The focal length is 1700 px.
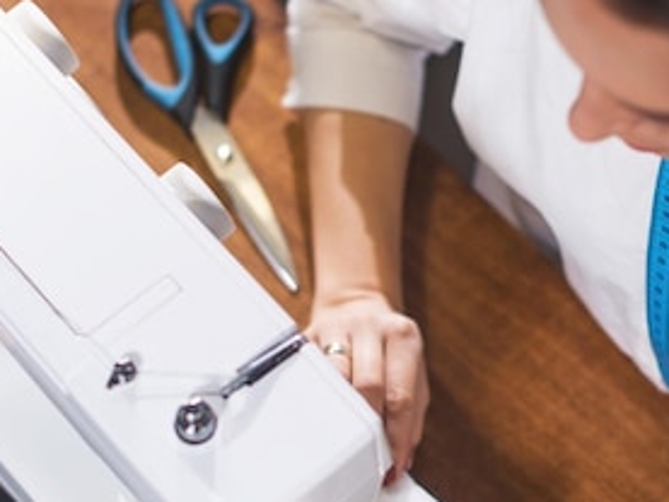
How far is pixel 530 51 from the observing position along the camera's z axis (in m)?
1.30

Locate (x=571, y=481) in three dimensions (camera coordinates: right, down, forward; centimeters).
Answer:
(19, 18, 132)

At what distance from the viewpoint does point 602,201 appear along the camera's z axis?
1.29m

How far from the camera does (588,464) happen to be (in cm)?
133

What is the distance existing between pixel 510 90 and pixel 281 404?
477 millimetres

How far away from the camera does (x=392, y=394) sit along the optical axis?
128cm

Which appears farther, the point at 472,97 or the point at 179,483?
the point at 472,97

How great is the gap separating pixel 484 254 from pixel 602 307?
112 millimetres

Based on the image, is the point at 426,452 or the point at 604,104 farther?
the point at 426,452

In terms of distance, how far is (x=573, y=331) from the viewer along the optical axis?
138 cm

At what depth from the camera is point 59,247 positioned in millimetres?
977

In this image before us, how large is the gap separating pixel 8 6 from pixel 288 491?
67 centimetres

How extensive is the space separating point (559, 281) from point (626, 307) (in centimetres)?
8

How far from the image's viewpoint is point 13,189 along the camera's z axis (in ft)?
3.26

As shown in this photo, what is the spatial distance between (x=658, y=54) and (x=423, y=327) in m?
0.55

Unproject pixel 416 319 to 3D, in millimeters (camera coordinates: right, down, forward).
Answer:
(67, 56, 1392)

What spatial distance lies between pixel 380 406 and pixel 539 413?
15 centimetres

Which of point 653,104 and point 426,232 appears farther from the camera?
point 426,232

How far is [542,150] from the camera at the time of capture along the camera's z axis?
1.34 metres

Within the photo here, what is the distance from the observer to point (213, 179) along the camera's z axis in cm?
141

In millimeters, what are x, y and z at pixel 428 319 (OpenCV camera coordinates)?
(77, 56, 1389)
